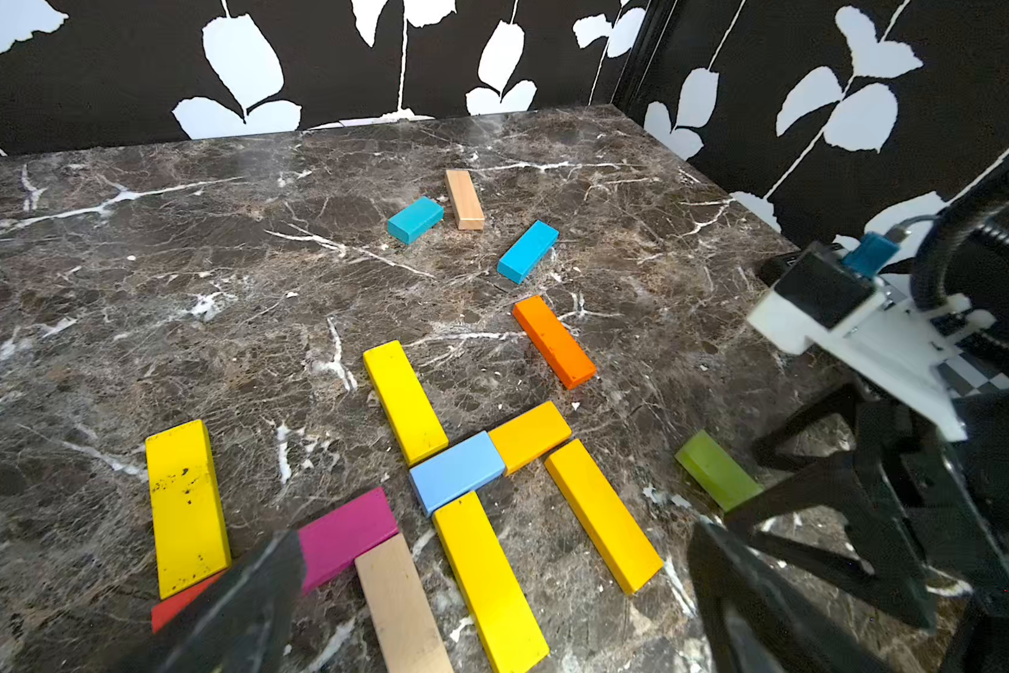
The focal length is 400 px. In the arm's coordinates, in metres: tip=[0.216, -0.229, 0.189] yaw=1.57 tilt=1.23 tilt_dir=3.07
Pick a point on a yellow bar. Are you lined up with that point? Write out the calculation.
Yellow bar: at (509, 632)
Where the gripper would land if it went straight down: (429, 636)
Gap right in the image ≈ 0.044 m
Gap up in the image ≈ 0.002 m
Image right, in the arm's axes = (cos(yaw), sin(yaw)) = (cos(1.57), sin(1.57)) = (0.001, 1.000)
Image up, in the arm's axes = (-sin(yaw), cos(yaw)) = (-1.000, 0.001)
Move = gap right * image right + gap up * image up = 0.044 * (0.001, 1.000) + 0.002 * (-1.000, 0.001) = (-0.002, 0.044) m
Goal = tip + move = (0.216, -0.229) + (-0.002, 0.044) = (0.214, -0.185) m
Distance to move = sqrt((-0.002)^2 + 0.044^2) = 0.044 m
Lined up (within 0.02 m)? 0.044 >= 0.02, so no
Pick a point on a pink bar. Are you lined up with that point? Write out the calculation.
Pink bar: at (359, 525)
Where the gripper would land if it went straight down: (429, 636)
Gap right in the image ≈ -0.046 m
Gap up in the image ≈ 0.048 m
Image right, in the arm's axes = (cos(yaw), sin(yaw)) = (cos(1.57), sin(1.57)) = (0.001, 1.000)
Image up, in the arm's axes = (-sin(yaw), cos(yaw)) = (-1.000, 0.001)
Move = gap right * image right + gap up * image up = -0.046 * (0.001, 1.000) + 0.048 * (-1.000, 0.001) = (-0.048, -0.046) m
Goal = tip + move = (0.216, -0.229) + (-0.048, -0.046) = (0.168, -0.275) m
Distance to move = sqrt((-0.048)^2 + (-0.046)^2) = 0.066 m
Lined up (within 0.02 m)? 0.066 >= 0.02, so no
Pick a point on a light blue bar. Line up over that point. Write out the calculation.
Light blue bar: at (462, 468)
Where the gripper would land if it went straight down: (429, 636)
Gap right in the image ≈ 0.013 m
Gap up in the image ≈ 0.085 m
Image right, in the arm's axes = (cos(yaw), sin(yaw)) = (cos(1.57), sin(1.57)) = (0.001, 1.000)
Image up, in the arm's axes = (-sin(yaw), cos(yaw)) = (-1.000, 0.001)
Move = gap right * image right + gap up * image up = 0.013 * (0.001, 1.000) + 0.085 * (-1.000, 0.001) = (-0.085, 0.013) m
Goal = tip + move = (0.216, -0.229) + (-0.085, 0.013) = (0.131, -0.216) m
Distance to move = sqrt((-0.085)^2 + 0.013^2) = 0.086 m
Lined up to begin with (within 0.02 m)? 0.086 >= 0.02, so no
